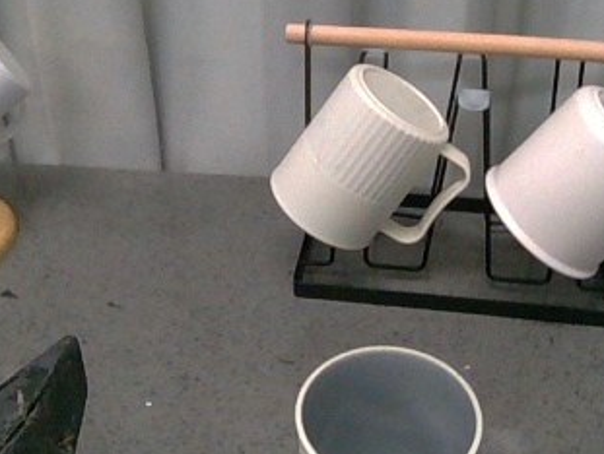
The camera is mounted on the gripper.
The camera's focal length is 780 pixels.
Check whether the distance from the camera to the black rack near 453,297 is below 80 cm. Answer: yep
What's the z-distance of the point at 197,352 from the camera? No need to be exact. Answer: approx. 51 cm
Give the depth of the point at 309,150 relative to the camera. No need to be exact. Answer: approx. 49 cm
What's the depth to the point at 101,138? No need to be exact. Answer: approx. 69 cm
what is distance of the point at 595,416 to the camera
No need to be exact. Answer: approx. 46 cm
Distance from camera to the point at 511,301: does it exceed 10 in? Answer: yep
